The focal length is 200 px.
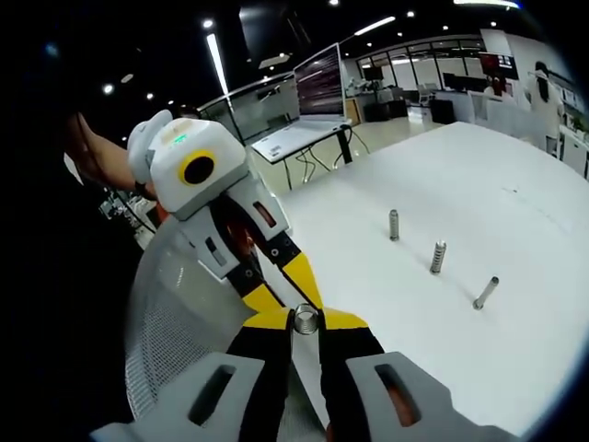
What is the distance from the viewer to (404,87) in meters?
3.842

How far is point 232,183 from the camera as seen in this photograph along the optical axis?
0.152m

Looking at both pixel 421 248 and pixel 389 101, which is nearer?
pixel 421 248

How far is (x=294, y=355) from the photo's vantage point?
21.0 centimetres

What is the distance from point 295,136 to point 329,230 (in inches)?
13.11

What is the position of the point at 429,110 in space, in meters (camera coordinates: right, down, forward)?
(3.081, -2.786, 3.366)

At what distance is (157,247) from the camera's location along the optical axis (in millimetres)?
262

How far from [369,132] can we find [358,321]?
4.185 metres

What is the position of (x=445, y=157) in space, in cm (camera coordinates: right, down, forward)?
(45.2, -21.4, 46.4)

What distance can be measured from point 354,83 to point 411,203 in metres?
5.569

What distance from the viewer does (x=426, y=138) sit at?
2.029 feet

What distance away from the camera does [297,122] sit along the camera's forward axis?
0.712m

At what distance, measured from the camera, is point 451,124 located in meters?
0.699

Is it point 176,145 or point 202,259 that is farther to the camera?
point 202,259

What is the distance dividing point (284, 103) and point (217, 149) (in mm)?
6142

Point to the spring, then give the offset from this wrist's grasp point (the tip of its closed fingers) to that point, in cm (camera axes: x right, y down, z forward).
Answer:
[306,319], offset (-0.1, 0.2, -0.5)

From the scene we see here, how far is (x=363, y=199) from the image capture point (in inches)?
17.01

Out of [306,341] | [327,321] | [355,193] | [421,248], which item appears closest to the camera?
[327,321]
